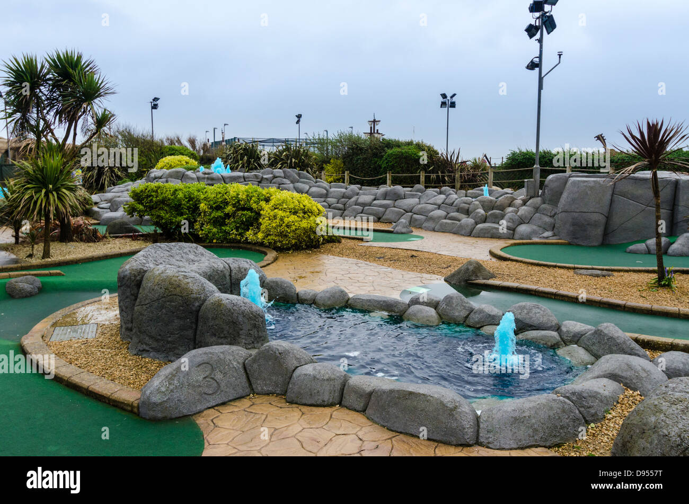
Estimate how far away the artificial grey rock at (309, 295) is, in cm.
642.6
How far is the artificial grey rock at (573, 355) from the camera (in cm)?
457.4
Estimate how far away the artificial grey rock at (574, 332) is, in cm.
490.6
